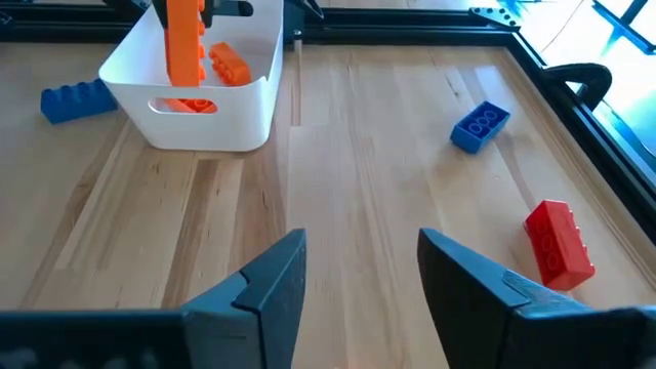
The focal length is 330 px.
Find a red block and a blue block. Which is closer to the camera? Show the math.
Red block: at (566, 267), depth ~ 24.2 cm
Blue block: at (80, 100), depth ~ 35.0 cm
Depths: 24.2 < 35.0
Answer: red block
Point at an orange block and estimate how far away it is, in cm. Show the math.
Pixel: (231, 68)
Opposite edges: (218, 74), (239, 57)
Span in the image = sqrt((239 - 218)**2 + (74 - 57)**2) = 27 px
Real span ~ 3.2 cm
Depth = focal length * real span / span in the image = 330 * 3.2 / 27 = 39.1 cm
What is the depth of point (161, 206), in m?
0.293
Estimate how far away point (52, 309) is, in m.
0.234
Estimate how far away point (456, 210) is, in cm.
30.8
